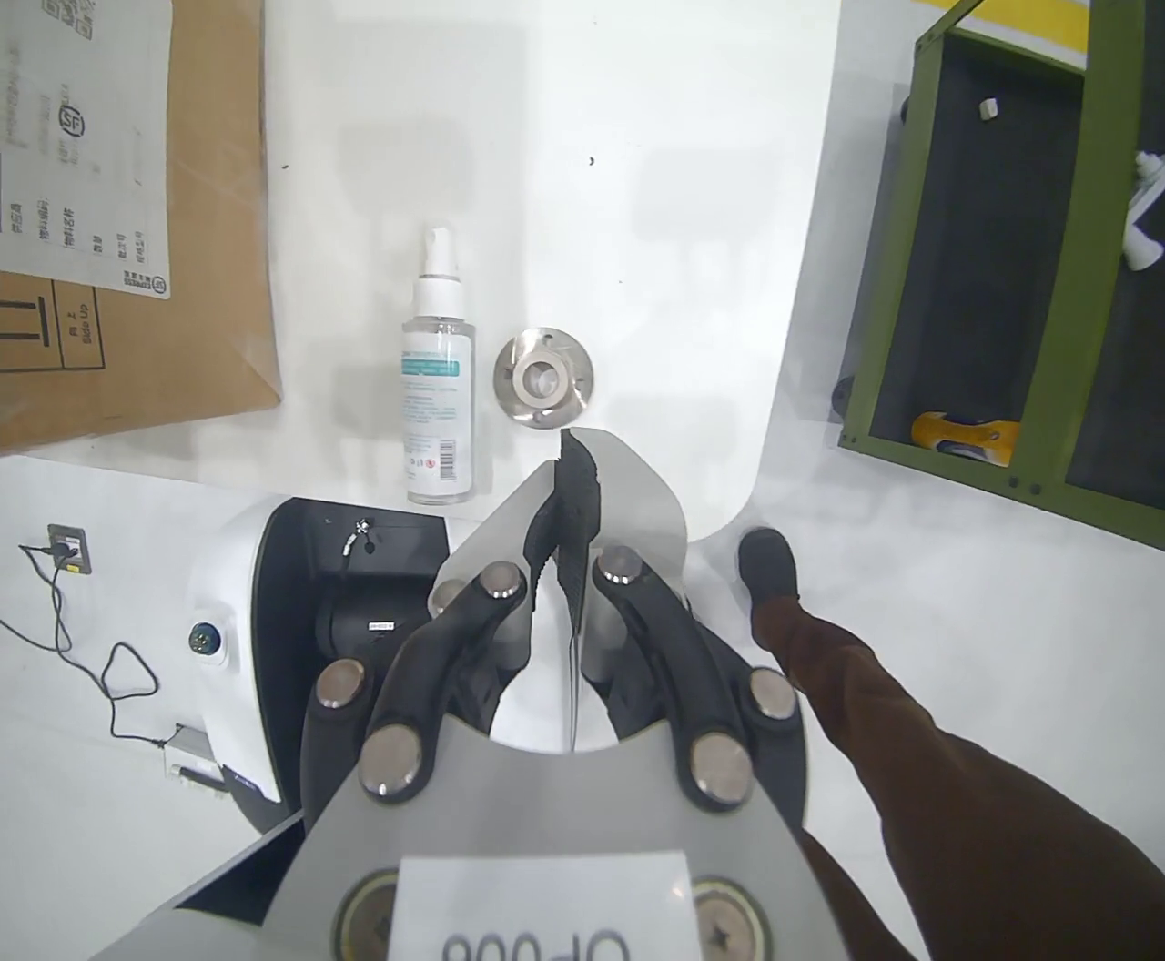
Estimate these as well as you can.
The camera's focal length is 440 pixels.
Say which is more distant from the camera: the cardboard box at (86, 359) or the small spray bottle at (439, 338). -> the small spray bottle
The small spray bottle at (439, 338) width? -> 0.035 meters
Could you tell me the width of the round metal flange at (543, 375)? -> 0.056 meters
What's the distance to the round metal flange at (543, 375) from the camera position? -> 0.240 meters
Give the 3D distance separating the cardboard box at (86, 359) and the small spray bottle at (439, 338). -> 0.131 meters
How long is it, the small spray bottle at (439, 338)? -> 0.145 meters
